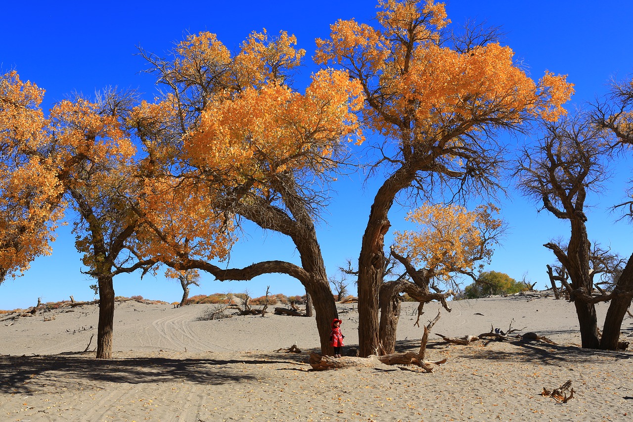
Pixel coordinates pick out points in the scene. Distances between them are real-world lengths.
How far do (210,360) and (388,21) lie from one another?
11.9 m

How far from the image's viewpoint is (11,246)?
13320 millimetres

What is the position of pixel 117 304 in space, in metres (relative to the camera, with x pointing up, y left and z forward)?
(-8.77, 18.58, 42.19)

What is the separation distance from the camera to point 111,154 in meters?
15.2

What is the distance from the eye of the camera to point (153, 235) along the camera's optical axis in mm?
12758

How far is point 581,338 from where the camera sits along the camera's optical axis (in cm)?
1858

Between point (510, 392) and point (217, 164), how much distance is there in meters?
7.74

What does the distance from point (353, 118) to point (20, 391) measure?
860 cm

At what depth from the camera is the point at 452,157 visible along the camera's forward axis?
13812 mm

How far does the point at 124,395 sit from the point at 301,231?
246 inches

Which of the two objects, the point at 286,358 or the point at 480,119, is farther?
the point at 286,358

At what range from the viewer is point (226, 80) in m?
14.3

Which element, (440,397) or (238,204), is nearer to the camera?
(440,397)

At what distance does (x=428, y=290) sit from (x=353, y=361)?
5565 millimetres

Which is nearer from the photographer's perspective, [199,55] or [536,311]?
[199,55]

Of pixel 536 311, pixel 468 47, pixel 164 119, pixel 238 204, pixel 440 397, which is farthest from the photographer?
pixel 536 311

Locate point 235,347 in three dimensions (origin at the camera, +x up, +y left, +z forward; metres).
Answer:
(-6.55, 3.92, 21.77)

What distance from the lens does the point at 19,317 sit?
35719 mm

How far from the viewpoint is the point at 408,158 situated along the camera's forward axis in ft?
42.0

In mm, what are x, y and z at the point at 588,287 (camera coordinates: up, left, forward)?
(-2957, -10551, 17547)

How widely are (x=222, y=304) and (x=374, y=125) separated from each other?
26.9m

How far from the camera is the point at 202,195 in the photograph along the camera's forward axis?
11.4 meters

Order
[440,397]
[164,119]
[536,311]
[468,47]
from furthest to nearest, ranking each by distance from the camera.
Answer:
1. [536,311]
2. [164,119]
3. [468,47]
4. [440,397]
